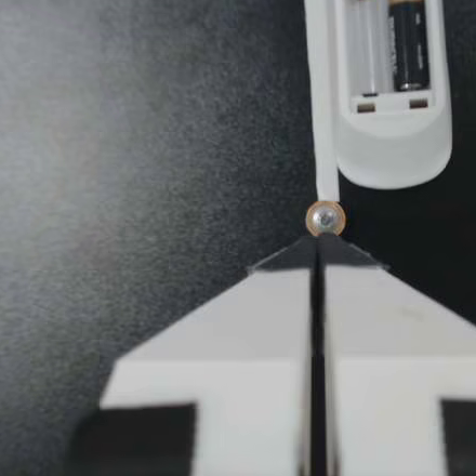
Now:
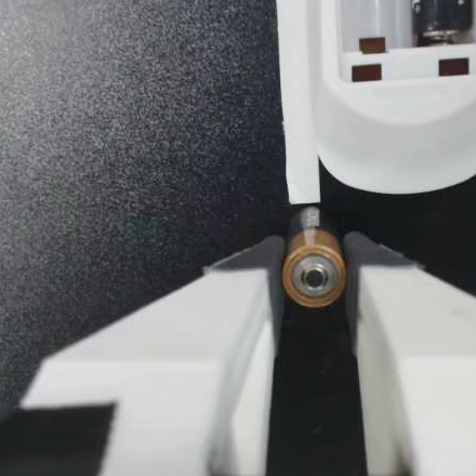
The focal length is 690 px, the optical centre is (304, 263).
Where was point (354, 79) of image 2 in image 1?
[358, 112]
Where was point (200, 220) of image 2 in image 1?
[259, 211]
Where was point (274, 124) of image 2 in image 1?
[308, 148]
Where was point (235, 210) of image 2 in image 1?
[282, 204]
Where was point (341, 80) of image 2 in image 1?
[350, 112]
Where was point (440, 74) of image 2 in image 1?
[410, 107]
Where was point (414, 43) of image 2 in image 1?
[394, 91]
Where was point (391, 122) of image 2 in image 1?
[381, 138]
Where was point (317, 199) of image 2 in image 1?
[336, 197]
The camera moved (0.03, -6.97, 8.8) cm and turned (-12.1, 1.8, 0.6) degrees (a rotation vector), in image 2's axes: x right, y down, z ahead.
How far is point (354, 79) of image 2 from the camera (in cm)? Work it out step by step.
In image 1: (358, 112)
Lens distortion: small
Without the rotation = (358, 112) rotated by (12.1, -1.8, -0.6) degrees = (337, -51)
Parallax in y = -51 − 79 = -130 px
Pixels from centre = -51 − 263 = -314 px
Depth = (focal length × move down − pixels from centre × move ahead) / parallax = (690 × (-6.97) − (-314) × 8.8) / (-130) = (-4809.3 − (-2763.2)) / (-130) = -2046.1 / (-130) = 15.7 cm
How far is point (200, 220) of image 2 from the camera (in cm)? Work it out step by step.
In image 1: (259, 211)
Lens distortion: small
Without the rotation = (259, 211) rotated by (12.1, -1.8, -0.6) degrees = (234, 60)
Parallax in y = 60 − 220 = -160 px
Pixels from centre = 60 − 263 = -203 px
Depth = (focal length × move down − pixels from centre × move ahead) / parallax = (690 × (-6.97) − (-203) × 8.8) / (-160) = (-4809.3 − (-1786.4)) / (-160) = -3022.9 / (-160) = 18.9 cm
